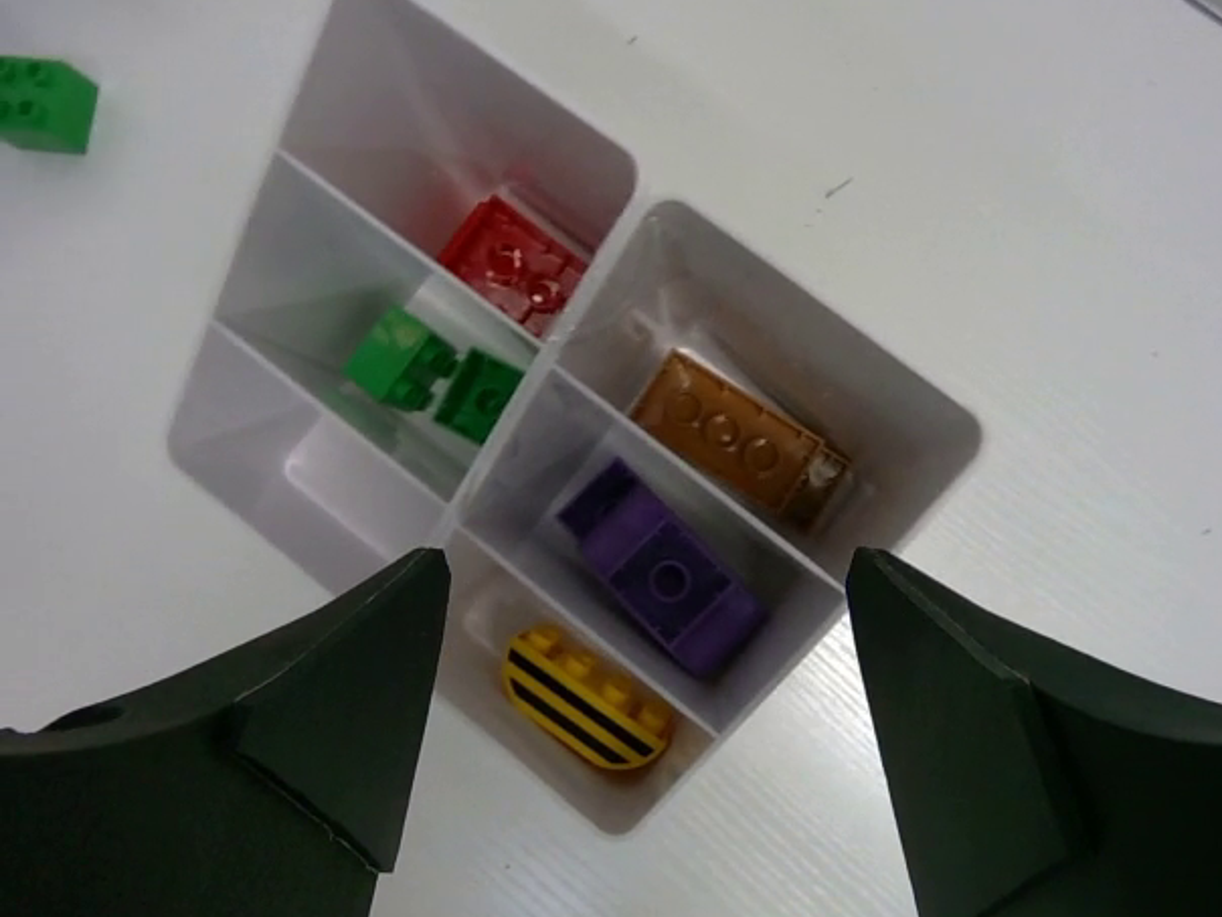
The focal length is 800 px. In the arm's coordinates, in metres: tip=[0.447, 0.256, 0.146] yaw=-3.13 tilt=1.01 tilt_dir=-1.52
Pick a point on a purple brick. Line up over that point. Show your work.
Purple brick: at (690, 604)
Going straight down, the gripper lands at: (672, 572)
Gap right in the image ≈ 0.006 m
Gap up in the image ≈ -0.010 m
Image right, in the arm's axes = (cos(yaw), sin(yaw)) = (cos(-3.13), sin(-3.13)) = (-1.000, -0.012)
Image up, in the arm's axes = (-sin(yaw), cos(yaw)) = (0.012, -1.000)
Move = gap right * image right + gap up * image up = 0.006 * (-1.000, -0.012) + (-0.010) * (0.012, -1.000) = (-0.006, 0.010) m
New position = tip + move = (0.447, 0.256) + (-0.006, 0.010) = (0.441, 0.266) m
Length of the move = sqrt((-0.006)^2 + 0.010^2) = 0.012 m
Lined up already (within 0.02 m)? 0.012 < 0.02, so yes
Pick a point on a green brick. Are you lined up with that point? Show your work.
Green brick: at (47, 98)
Going straight down, the gripper lands at: (672, 572)
Gap right in the image ≈ -0.254 m
Gap up in the image ≈ 0.190 m
Image right, in the arm's axes = (cos(yaw), sin(yaw)) = (cos(-3.13), sin(-3.13)) = (-1.000, -0.012)
Image up, in the arm's axes = (-sin(yaw), cos(yaw)) = (0.012, -1.000)
Move = gap right * image right + gap up * image up = -0.254 * (-1.000, -0.012) + 0.190 * (0.012, -1.000) = (0.256, -0.187) m
New position = tip + move = (0.447, 0.256) + (0.256, -0.187) = (0.703, 0.069) m
Length of the move = sqrt(0.256^2 + (-0.187)^2) = 0.317 m
Lined up (within 0.02 m)? 0.317 >= 0.02, so no
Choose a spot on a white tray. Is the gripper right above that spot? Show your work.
White tray: at (411, 124)
Going straight down, the gripper lands at: (672, 572)
Gap right in the image ≈ -0.080 m
Gap up in the image ≈ 0.139 m
Image right, in the arm's axes = (cos(yaw), sin(yaw)) = (cos(-3.13), sin(-3.13)) = (-1.000, -0.012)
Image up, in the arm's axes = (-sin(yaw), cos(yaw)) = (0.012, -1.000)
Move = gap right * image right + gap up * image up = -0.080 * (-1.000, -0.012) + 0.139 * (0.012, -1.000) = (0.082, -0.138) m
New position = tip + move = (0.447, 0.256) + (0.082, -0.138) = (0.529, 0.118) m
Length of the move = sqrt(0.082^2 + (-0.138)^2) = 0.161 m
Lined up (within 0.02 m)? 0.161 >= 0.02, so no
